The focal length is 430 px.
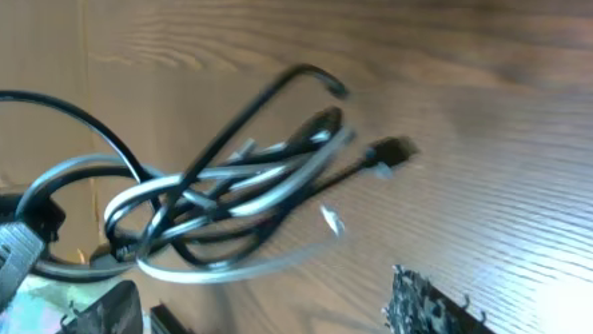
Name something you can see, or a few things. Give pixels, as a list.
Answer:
- cables (219, 202)

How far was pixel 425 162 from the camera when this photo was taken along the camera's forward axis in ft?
0.915

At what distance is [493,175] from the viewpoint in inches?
9.73

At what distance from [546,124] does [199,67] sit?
1.190 feet

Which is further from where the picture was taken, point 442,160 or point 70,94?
point 70,94

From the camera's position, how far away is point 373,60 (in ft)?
0.977

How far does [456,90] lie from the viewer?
25.6 centimetres

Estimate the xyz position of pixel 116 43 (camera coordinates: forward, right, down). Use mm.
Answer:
(697, -301, -207)

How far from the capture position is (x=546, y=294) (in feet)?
0.772

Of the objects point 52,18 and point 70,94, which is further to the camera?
point 70,94

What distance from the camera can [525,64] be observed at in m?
0.226

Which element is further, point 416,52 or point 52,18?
point 52,18

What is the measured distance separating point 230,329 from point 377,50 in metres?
0.378

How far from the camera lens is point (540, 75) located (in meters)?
0.222

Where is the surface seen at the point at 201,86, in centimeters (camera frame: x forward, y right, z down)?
(48.9, -11.0, -9.3)

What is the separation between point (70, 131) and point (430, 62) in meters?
0.829

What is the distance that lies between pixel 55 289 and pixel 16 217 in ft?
3.119

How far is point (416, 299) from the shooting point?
0.087 meters
